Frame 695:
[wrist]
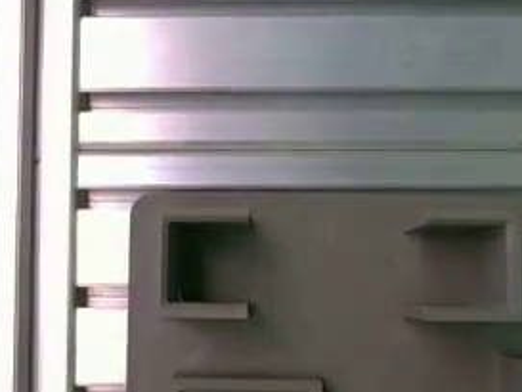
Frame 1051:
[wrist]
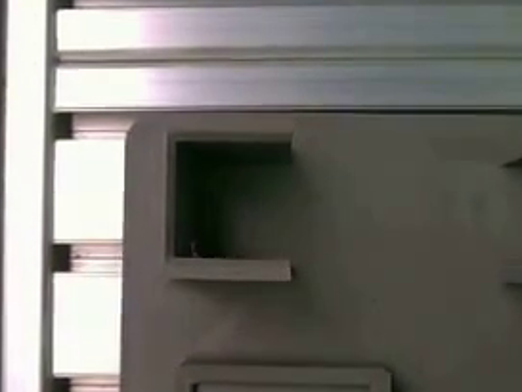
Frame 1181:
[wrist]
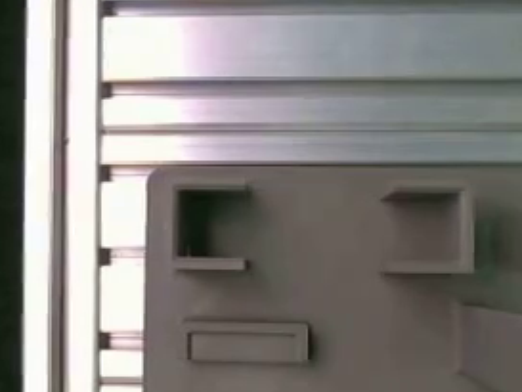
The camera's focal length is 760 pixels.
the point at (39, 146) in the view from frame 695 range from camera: 31.3 centimetres
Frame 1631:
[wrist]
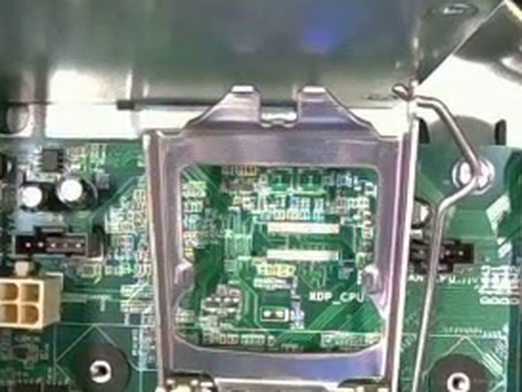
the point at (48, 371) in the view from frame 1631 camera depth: 15.9 centimetres
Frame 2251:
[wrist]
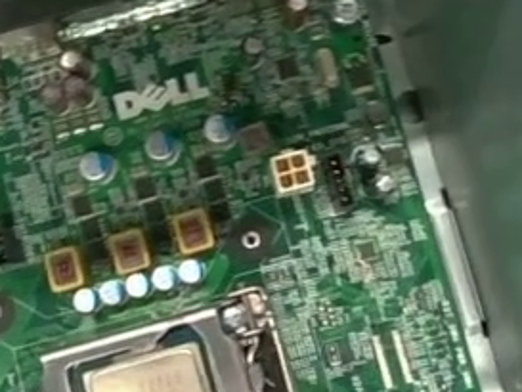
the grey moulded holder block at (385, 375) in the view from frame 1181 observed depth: 34.7 centimetres
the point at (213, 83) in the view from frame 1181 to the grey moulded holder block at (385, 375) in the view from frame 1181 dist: 16.0 centimetres
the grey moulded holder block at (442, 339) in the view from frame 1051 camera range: 21.6 centimetres
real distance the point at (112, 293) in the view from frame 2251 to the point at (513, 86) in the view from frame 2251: 11.2 centimetres
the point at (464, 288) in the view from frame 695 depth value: 29.8 centimetres
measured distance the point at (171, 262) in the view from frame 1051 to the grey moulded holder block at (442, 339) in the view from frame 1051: 8.5 centimetres
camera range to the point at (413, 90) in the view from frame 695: 31.4 centimetres
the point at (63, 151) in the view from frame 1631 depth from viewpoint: 16.1 centimetres
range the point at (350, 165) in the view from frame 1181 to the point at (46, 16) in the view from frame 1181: 16.4 centimetres
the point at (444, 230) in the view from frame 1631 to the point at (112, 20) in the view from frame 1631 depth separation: 5.8 centimetres
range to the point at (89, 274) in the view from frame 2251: 20.7 centimetres
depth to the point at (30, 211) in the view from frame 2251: 21.1 centimetres
